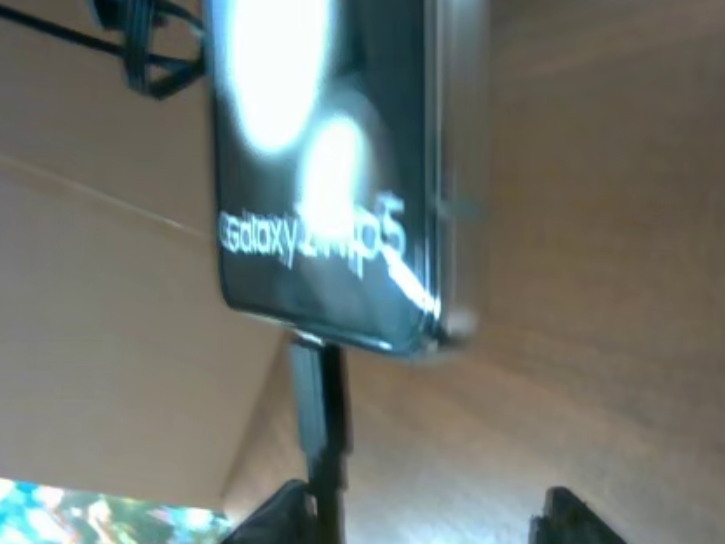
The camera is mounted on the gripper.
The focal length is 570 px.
hand lateral shift for the phone: left: 0.9 centimeters
